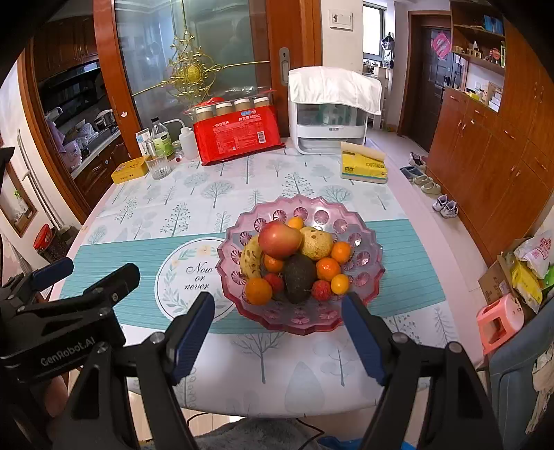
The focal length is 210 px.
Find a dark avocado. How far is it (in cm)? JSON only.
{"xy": [298, 271], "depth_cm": 32.9}
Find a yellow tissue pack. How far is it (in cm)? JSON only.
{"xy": [360, 168], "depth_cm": 53.5}
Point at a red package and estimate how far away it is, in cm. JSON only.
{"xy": [231, 135], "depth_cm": 62.8}
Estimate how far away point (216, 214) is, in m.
0.510
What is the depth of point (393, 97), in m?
2.333
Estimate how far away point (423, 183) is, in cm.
170.9
